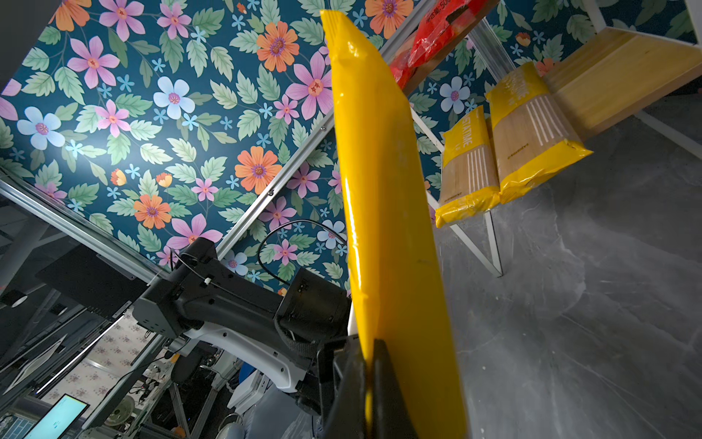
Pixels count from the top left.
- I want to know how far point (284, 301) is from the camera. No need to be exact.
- 25cm.
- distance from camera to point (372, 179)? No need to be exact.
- 9cm.
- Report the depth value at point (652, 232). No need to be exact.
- 31cm.
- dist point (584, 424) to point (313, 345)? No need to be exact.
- 29cm.
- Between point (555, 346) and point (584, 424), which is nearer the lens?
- Point (584, 424).
